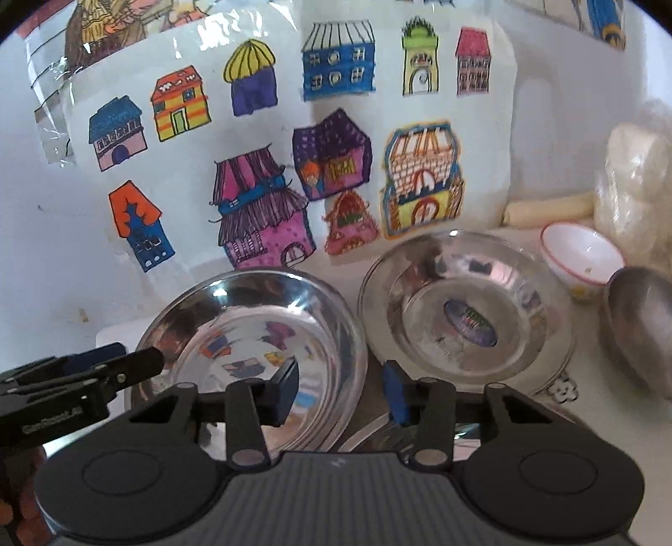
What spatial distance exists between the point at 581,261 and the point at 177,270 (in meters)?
0.366

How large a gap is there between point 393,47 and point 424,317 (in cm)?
20.2

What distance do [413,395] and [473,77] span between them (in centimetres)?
25.2

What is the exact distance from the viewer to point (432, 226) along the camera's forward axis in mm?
275

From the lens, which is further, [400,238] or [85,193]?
[400,238]

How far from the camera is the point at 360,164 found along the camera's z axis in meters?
0.230

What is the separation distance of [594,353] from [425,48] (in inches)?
10.21

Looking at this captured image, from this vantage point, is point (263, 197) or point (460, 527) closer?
point (460, 527)

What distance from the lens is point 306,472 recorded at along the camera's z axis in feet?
0.170

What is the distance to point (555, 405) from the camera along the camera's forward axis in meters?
0.151

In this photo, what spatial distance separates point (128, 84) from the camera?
0.459 ft

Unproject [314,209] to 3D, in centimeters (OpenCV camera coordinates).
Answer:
(-2.0, -6.5, 24.4)

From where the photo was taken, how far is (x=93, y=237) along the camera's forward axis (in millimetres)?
199

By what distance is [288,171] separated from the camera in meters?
0.219

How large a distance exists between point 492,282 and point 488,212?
8.9cm

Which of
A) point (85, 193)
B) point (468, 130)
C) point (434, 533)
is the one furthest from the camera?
point (468, 130)

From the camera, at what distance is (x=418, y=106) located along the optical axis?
207 mm

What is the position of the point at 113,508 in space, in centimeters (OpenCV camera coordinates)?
(-3.8, 3.6, 3.2)

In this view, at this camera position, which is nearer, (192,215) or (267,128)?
(267,128)

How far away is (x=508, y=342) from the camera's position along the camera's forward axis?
0.193m

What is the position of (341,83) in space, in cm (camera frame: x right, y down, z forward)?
(0.2, -14.7, 18.5)

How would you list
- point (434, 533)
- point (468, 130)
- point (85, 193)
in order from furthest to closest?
point (468, 130)
point (85, 193)
point (434, 533)

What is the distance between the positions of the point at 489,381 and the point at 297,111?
0.221 metres
